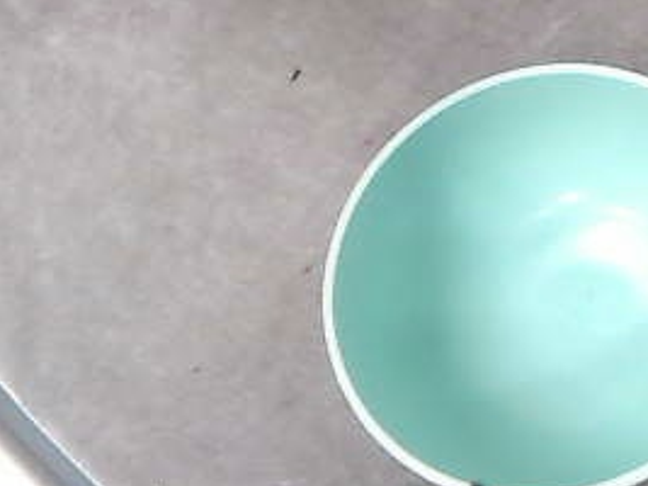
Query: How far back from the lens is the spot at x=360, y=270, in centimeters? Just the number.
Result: 31.5
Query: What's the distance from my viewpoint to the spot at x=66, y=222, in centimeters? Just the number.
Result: 42.2
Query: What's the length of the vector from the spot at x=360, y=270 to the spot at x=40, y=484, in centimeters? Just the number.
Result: 14.7
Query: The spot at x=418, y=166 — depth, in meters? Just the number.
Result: 0.322
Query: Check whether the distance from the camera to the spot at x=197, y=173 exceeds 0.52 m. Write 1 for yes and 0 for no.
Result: 0
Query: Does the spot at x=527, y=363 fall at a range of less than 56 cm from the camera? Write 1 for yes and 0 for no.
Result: 1
